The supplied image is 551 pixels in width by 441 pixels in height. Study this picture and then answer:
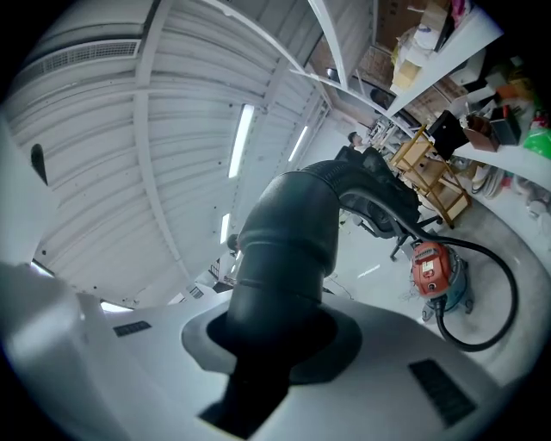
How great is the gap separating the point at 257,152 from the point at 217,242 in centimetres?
318.0

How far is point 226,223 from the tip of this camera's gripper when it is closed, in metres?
3.241

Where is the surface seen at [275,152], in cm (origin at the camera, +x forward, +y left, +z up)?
(369.9, -7.4, 219.6)

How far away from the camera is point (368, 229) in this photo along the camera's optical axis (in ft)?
3.686

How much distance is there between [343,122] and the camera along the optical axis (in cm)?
378.0

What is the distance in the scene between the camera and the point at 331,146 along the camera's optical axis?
4357mm

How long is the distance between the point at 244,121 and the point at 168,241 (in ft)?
7.932

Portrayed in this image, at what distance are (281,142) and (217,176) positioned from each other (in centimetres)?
234.7

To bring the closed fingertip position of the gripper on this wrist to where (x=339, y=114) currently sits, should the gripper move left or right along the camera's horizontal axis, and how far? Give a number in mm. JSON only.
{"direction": "right", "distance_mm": 2469}

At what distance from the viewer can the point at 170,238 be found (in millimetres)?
2004

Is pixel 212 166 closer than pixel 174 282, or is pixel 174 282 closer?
pixel 212 166

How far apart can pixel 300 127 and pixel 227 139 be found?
8.791 ft

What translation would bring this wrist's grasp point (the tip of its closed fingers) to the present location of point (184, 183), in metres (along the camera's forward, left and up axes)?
(1.743, 1.445, 0.721)

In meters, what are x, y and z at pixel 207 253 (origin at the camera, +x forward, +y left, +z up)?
(4.203, 2.273, -1.035)

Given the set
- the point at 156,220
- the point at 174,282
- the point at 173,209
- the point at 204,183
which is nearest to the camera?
the point at 156,220

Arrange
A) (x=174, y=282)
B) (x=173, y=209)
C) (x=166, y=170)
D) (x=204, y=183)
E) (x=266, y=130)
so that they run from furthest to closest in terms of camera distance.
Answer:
(x=174, y=282) > (x=266, y=130) > (x=204, y=183) > (x=173, y=209) > (x=166, y=170)

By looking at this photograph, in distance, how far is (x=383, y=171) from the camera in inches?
29.32

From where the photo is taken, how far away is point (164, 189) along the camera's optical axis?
1573 millimetres

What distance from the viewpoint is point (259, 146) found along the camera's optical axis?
287.6cm

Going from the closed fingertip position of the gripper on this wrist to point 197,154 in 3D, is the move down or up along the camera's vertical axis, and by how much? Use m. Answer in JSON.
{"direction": "up", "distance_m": 1.116}

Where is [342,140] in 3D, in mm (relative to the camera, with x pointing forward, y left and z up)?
(4065, -2562, 3098)

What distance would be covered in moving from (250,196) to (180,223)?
96.80 inches

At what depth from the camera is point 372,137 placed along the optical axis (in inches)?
92.33

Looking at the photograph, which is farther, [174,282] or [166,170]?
[174,282]

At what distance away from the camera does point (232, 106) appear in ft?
5.056

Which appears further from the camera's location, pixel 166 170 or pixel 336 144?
pixel 336 144

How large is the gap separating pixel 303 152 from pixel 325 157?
893 mm
